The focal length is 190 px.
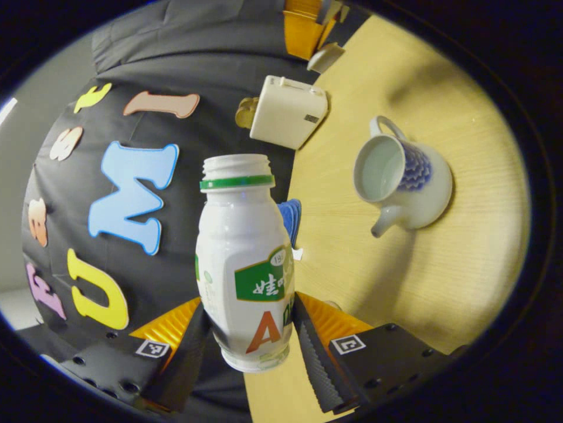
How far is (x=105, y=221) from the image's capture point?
0.420 metres

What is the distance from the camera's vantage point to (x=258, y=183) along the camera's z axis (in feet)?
0.288

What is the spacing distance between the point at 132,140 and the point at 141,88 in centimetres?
31.6

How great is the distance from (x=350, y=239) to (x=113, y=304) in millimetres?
806

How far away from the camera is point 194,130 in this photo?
1.661 feet

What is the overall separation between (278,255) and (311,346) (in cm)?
5.9

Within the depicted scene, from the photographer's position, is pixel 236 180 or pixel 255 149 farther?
pixel 255 149

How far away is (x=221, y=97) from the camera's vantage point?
53.0 cm

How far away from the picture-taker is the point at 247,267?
0.269ft

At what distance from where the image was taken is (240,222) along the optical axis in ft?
0.275

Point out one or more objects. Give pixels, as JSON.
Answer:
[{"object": "teapot", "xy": [402, 178]}, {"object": "water bottle", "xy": [244, 264]}, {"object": "table", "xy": [456, 282]}]

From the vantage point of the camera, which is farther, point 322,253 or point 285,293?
point 322,253

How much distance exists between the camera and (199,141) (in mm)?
510

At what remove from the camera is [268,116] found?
0.390 meters

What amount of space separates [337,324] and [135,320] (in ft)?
2.500

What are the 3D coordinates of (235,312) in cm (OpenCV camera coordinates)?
(-2.2, 6.1, 8.4)

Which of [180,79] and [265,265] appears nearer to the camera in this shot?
[265,265]

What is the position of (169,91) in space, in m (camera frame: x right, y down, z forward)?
(-0.392, -0.530, 0.479)
